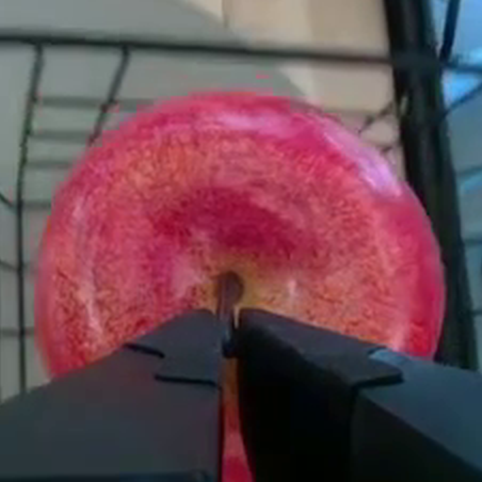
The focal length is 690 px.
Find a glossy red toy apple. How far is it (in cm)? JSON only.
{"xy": [233, 246], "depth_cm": 12.4}
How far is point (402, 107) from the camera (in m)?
0.378
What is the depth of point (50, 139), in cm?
32.4
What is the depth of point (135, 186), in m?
0.126
